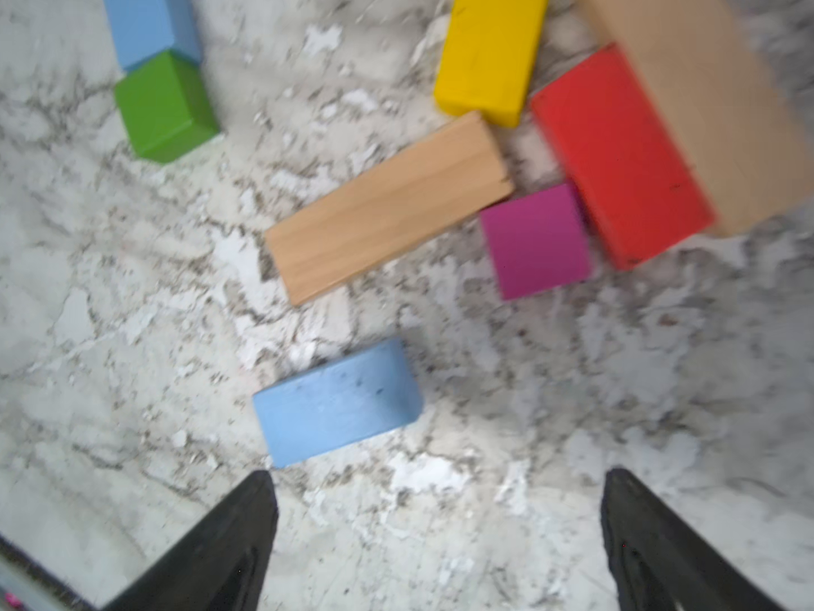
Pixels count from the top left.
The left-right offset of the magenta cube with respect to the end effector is 3.3 centimetres to the right.
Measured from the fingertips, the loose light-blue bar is 5.7 centimetres away.
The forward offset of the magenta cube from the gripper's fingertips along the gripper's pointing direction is 5.4 centimetres.
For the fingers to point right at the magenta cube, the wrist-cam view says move up.
